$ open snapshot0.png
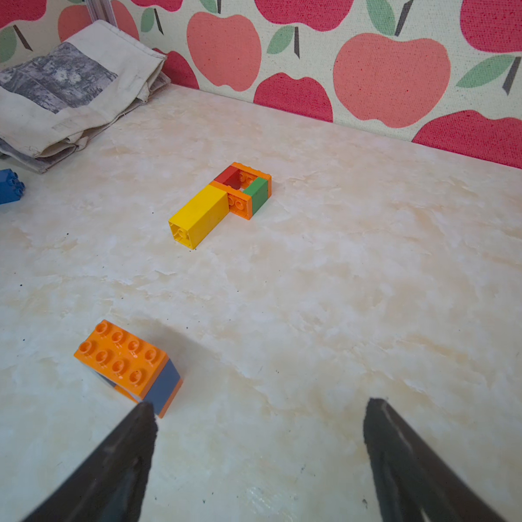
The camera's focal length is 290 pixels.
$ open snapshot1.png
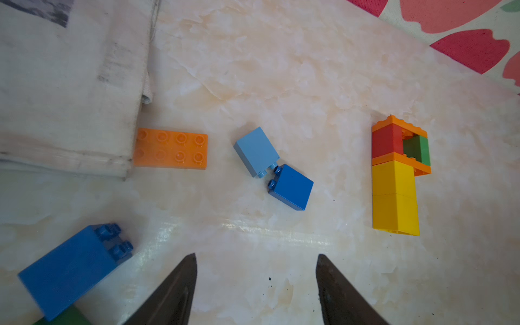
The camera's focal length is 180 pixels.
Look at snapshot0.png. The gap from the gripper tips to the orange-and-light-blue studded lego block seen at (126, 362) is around 15.6cm.
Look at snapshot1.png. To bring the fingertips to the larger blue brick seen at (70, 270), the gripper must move 11.7cm to the left, 2.2cm down and 1.0cm forward.
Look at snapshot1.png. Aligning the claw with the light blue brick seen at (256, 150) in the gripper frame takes 0.0cm to the left and 1.1cm up.
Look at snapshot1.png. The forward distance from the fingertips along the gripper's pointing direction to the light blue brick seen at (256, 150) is 10.9cm.
